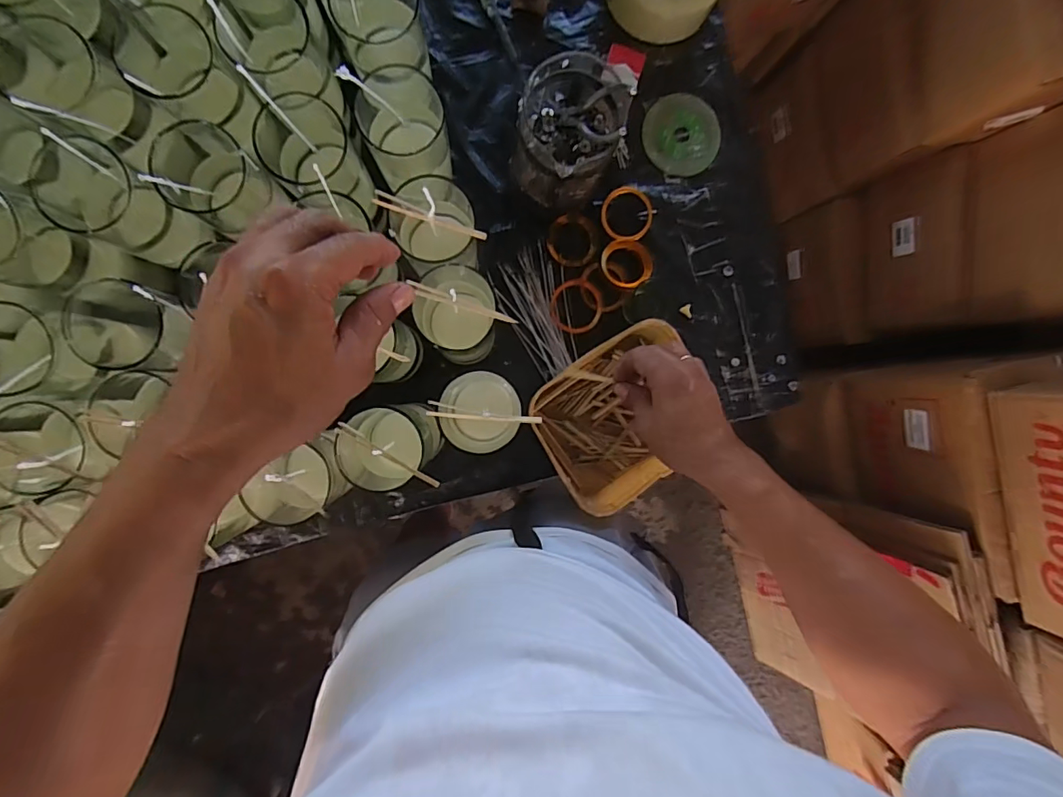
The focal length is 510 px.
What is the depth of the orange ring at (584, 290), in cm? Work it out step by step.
Edges: (577, 277), (577, 334)
Actual size ≈ 6.8 cm
Size in the image = 334 − 277 = 57 px
Distance from the camera = focal length × actual size / size in the image = 510 × 6.8 / 57 = 60.8 cm
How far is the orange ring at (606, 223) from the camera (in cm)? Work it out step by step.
Edges: (627, 186), (627, 241)
Actual size ≈ 6.7 cm
Size in the image = 241 − 186 = 55 px
Distance from the camera = focal length × actual size / size in the image = 510 × 6.7 / 55 = 62.1 cm
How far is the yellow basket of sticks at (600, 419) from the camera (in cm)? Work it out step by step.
Edges: (540, 444), (681, 340)
Actual size ≈ 20.2 cm
Size in the image = √((681 − 540)² + (444 − 340)²) = 175 px
Distance from the camera = focal length × actual size / size in the image = 510 × 20.2 / 175 = 58.9 cm
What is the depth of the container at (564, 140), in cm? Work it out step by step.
Edges: (569, 50), (569, 209)
Actual size ≈ 16.6 cm
Size in the image = 209 − 50 = 159 px
Distance from the camera = focal length × actual size / size in the image = 510 × 16.6 / 159 = 53.2 cm
